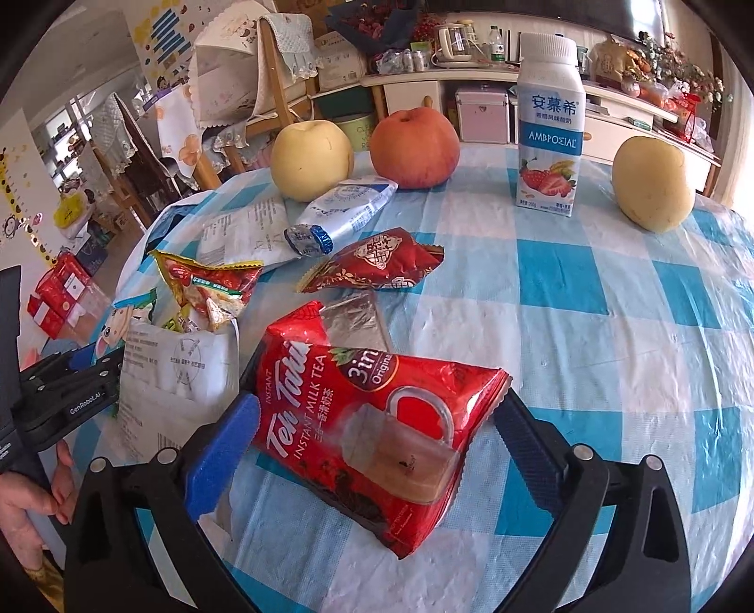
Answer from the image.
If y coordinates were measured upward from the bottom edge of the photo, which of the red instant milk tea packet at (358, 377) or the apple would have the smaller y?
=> the red instant milk tea packet
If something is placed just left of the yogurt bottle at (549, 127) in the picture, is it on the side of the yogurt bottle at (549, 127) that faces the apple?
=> yes
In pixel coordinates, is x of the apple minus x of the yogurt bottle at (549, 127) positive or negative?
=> negative
